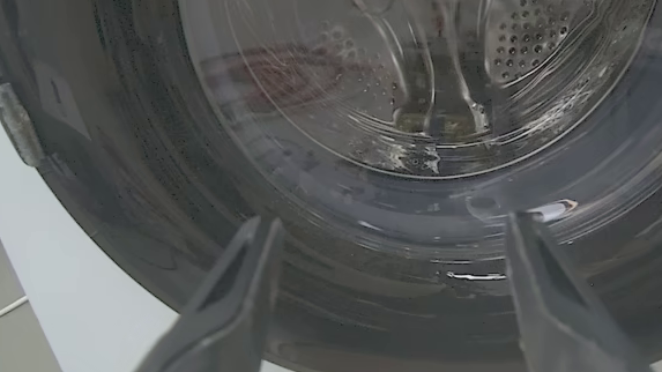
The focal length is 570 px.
How far into the scene is the surface at (x=481, y=351), counting from the camera in cm? Tell me briefly.
Answer: Approximately 36.1 centimetres.
Quick one: depth of the surface at (x=455, y=17) in cm? Answer in a sentence.
Answer: It's about 33.9 centimetres away.
Quick one: depth of the surface at (x=114, y=269) in cm? Tell me briefly.
Answer: Estimated at 40.3 centimetres.
For this image, determine the depth of the surface at (x=272, y=39). Report lengths in cm. Tell me briefly.
Answer: Roughly 34.6 centimetres.
I want to know how far the surface at (x=313, y=140) is from the surface at (x=243, y=50). Report lengths in cm. Answer in a sentence.
Answer: I'd say 7.1 centimetres.
What's the z-distance of the surface at (x=243, y=50) from the camera in cm? Tell me briefly.
Answer: Depth: 34.4 centimetres.
Distance between the surface at (x=114, y=269) and the surface at (x=455, y=17) please
Report lengths in cm. Answer in a sentence.
Answer: They're about 27.8 centimetres apart.
